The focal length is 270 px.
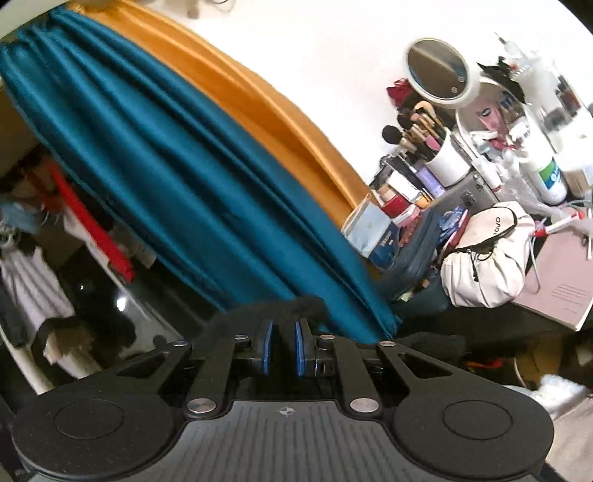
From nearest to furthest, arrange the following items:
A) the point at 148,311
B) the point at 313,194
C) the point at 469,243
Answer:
the point at 469,243 < the point at 313,194 < the point at 148,311

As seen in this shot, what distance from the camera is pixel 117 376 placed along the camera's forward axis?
0.06 metres

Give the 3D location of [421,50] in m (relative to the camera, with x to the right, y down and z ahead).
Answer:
(0.349, -0.531, 0.494)

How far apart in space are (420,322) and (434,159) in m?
0.41

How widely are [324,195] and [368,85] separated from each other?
405mm

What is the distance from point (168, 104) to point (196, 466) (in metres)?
0.70

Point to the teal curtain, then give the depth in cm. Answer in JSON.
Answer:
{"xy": [178, 178], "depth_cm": 53.8}

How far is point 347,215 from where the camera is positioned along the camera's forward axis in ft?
2.46

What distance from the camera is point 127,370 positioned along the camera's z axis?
70 mm

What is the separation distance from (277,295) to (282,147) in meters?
0.42

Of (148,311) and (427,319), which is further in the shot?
(148,311)

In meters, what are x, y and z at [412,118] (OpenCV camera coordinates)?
(0.318, -0.348, 0.572)

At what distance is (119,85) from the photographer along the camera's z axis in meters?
0.52

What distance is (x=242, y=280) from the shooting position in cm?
58.2

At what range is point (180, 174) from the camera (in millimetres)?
550

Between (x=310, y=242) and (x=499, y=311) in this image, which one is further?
(x=310, y=242)

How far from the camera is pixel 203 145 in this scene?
567 millimetres

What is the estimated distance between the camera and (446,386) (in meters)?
0.06
